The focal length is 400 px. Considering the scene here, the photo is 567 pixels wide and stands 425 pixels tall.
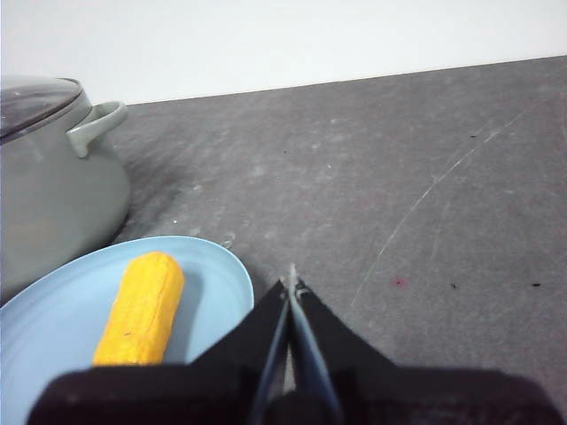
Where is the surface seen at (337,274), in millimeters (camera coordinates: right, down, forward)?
(36, 49, 313)

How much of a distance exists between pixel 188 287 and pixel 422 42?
0.590m

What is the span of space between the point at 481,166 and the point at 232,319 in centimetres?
29.7

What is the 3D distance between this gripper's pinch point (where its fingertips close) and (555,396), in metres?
0.173

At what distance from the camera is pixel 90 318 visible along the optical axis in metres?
0.306

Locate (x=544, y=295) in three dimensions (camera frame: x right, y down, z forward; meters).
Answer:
(0.167, 0.056, 0.264)

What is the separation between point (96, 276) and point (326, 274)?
193 mm

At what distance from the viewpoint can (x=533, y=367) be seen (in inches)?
8.84

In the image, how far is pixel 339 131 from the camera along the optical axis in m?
0.552

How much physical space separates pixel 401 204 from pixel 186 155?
324mm

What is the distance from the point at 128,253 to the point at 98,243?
38 millimetres

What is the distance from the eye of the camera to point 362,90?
68.0cm

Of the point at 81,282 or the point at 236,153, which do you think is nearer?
the point at 81,282

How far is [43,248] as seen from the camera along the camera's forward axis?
320 mm

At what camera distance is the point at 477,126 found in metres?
0.489

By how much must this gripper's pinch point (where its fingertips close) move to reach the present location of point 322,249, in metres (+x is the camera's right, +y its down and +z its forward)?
(0.028, 0.007, 0.207)

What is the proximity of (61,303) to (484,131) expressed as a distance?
18.52 inches

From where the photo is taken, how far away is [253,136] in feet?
1.925

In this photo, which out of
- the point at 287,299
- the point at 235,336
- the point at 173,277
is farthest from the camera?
the point at 173,277

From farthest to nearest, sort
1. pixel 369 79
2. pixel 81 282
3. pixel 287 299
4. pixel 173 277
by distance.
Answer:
pixel 369 79 → pixel 81 282 → pixel 173 277 → pixel 287 299

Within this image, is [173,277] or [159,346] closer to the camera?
[159,346]

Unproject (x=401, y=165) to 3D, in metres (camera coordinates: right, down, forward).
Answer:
(0.123, -0.051, 0.442)

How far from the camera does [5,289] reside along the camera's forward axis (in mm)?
311

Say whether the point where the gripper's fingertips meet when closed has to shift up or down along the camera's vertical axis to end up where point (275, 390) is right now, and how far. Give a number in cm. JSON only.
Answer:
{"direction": "down", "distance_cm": 1.9}

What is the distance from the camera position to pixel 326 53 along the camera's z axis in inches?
28.36

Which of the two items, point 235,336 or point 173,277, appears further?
point 173,277

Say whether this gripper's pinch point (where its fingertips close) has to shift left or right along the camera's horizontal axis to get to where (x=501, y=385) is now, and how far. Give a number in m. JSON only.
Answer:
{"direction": "right", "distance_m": 0.029}
